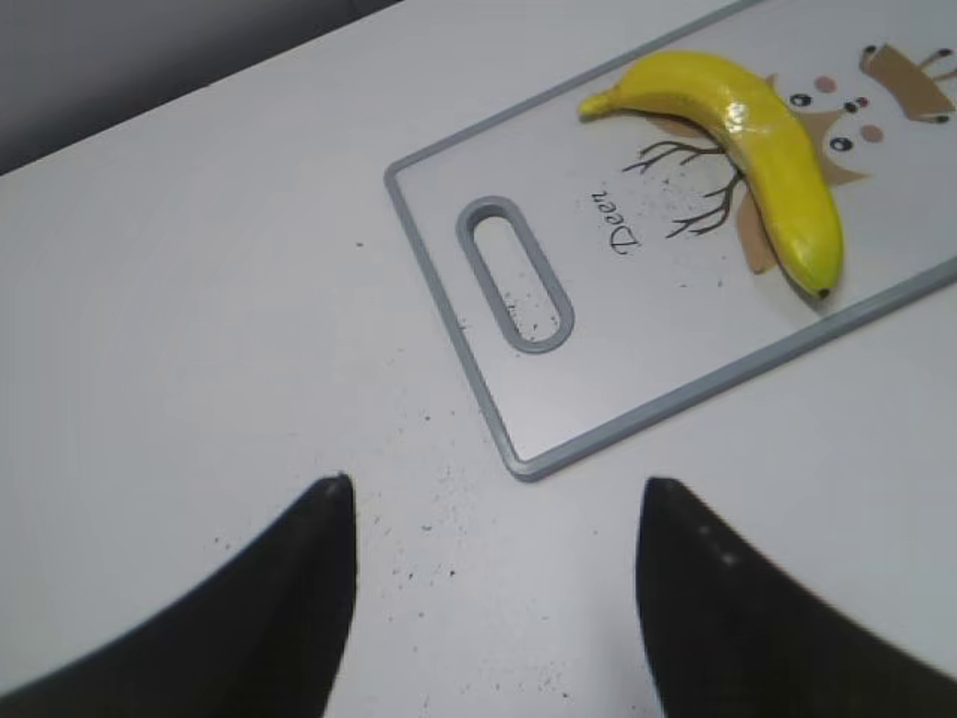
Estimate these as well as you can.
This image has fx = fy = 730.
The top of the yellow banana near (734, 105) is 41 mm above the table.
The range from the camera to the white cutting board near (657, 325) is 384 mm.
